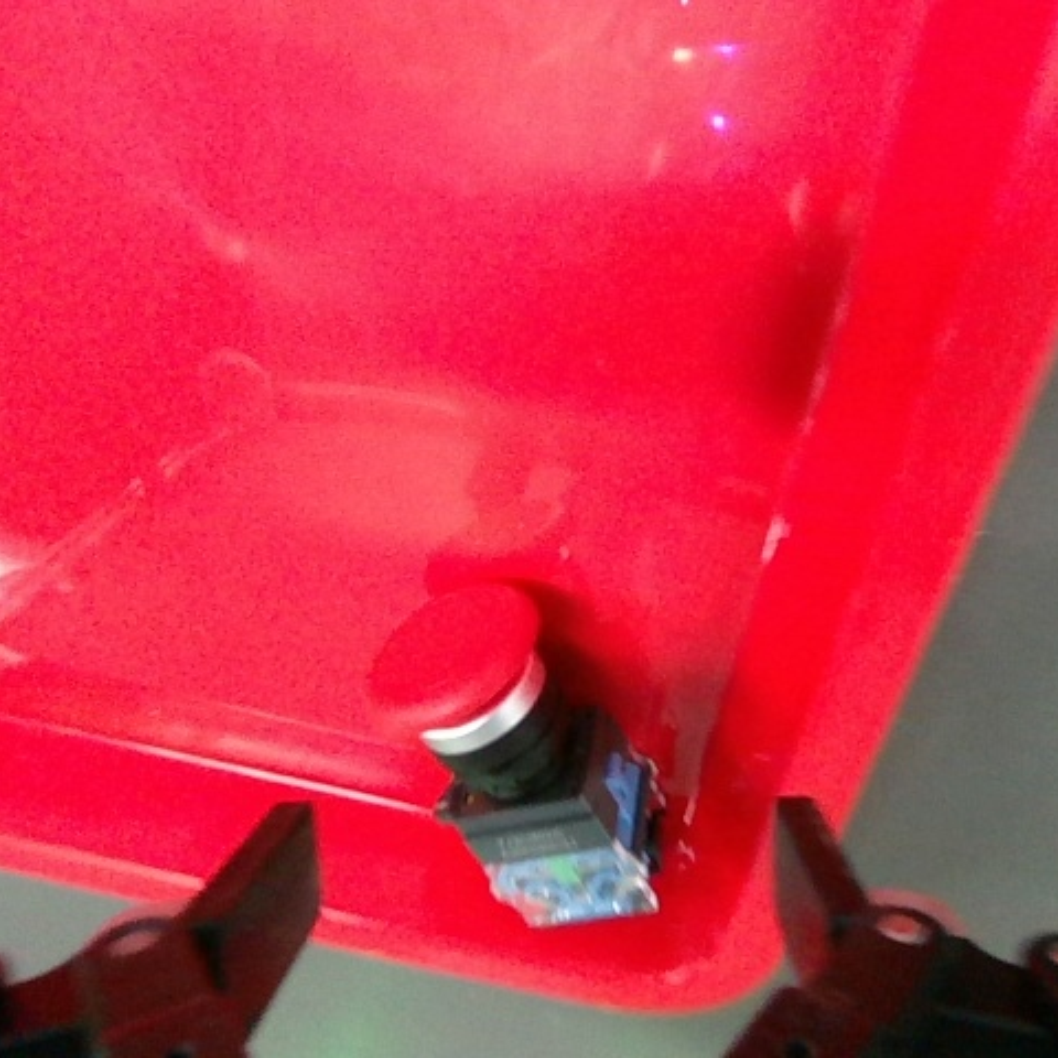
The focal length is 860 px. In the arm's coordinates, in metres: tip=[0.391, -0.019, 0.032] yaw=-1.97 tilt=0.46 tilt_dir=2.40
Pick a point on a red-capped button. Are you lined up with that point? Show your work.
Red-capped button: pixel (450, 662)
Spot straight below the gripper: (559, 817)
Error right in the picture ≈ -0.021 m
Error up in the picture ≈ 0.031 m
Picture right, in the arm's axes = (cos(yaw), sin(yaw)) = (cos(-1.97), sin(-1.97)) = (-0.389, -0.921)
Picture up, in the arm's axes = (-sin(yaw), cos(yaw)) = (0.921, -0.389)
Move = error right × picture right + error up × picture up = -0.021 × (-0.389, -0.921) + 0.031 × (0.921, -0.389) = (0.037, 0.007) m
Goal = tip + move = (0.391, -0.019) + (0.037, 0.007) = (0.428, -0.012) m
Distance to move = √(0.037² + 0.007²) = 0.038 m
Lined up (within 0.02 m)? 0.038 ≥ 0.02, so no
